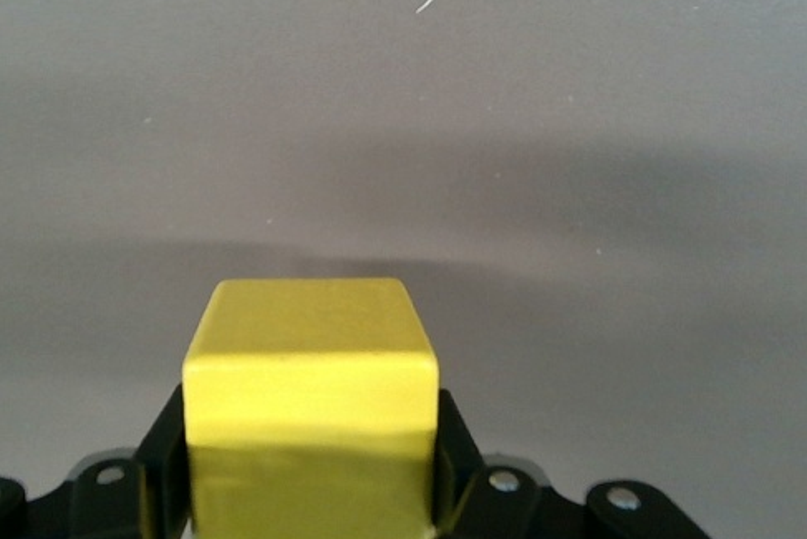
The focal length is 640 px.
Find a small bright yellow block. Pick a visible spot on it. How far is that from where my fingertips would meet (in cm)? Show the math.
Where the fingertips would meet: at (319, 421), depth ≈ 16.4 cm
Small bright yellow block: at (312, 375), depth ≈ 12.7 cm
Forward = object depth - fingertip depth = 12.7 - 16.4 = -3.7 cm
Right of the fingertips ≈ 0.1 cm
Down from the fingertips ≈ -2.3 cm
Distance = √(forward² + right² + down²) = √((-3.7)² + 0.1² + (-2.3)²) = 4.4 cm
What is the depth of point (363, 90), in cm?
20.2
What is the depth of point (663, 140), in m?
0.20
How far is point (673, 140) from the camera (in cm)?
20.4
